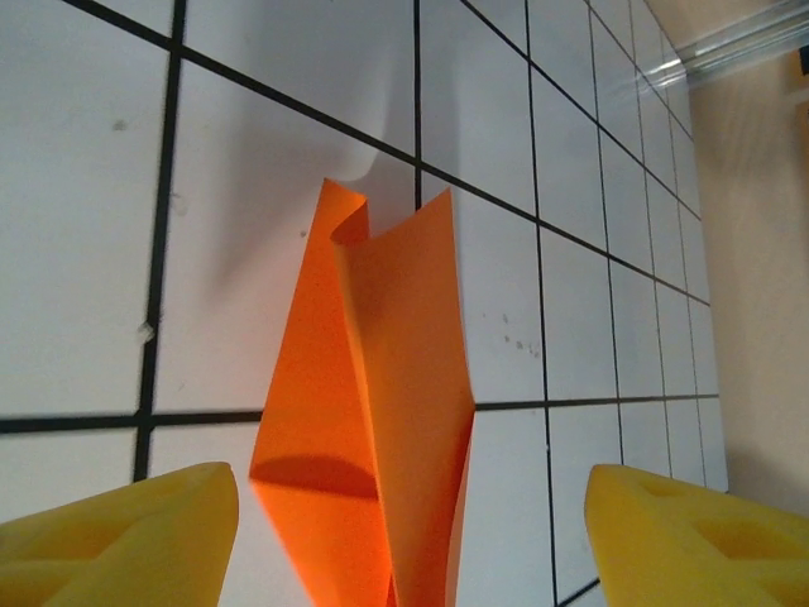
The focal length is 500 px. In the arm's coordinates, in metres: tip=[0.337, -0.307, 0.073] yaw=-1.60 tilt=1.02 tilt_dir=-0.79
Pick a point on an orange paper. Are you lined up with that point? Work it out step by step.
Orange paper: pixel (358, 468)
Spot straight below the gripper: (234, 464)
Gap right in the picture ≈ 0.043 m
Gap up in the picture ≈ -0.004 m
Picture right, in the arm's axes = (cos(yaw), sin(yaw)) = (cos(-1.60), sin(-1.60)) = (-0.029, -1.000)
Picture up, in the arm's axes = (-sin(yaw), cos(yaw)) = (1.000, -0.029)
Move = gap right * picture right + gap up * picture up = 0.043 * (-0.029, -1.000) + (-0.004) * (1.000, -0.029) = (-0.005, -0.043) m
New position = tip + move = (0.337, -0.307) + (-0.005, -0.043) = (0.332, -0.350) m
Distance to move = sqrt((-0.005)^2 + (-0.043)^2) = 0.043 m
Lined up (within 0.02 m)? 0.043 >= 0.02, so no
